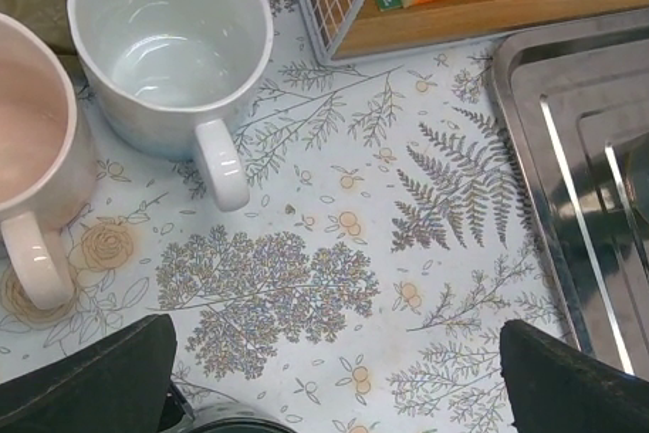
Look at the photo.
**Someone who gets it right says the handle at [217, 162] is on which side of the gripper in the camera view, right or left?
[1] left
[2] right**
1

**If the camera swivels sideways, in which direction, right or left, is the handle lost before it is ever centred?
[1] left
[2] right**
2

**Could the gripper sweep through the whole right half of the photo and hit the white mug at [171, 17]?
[1] yes
[2] no**
2

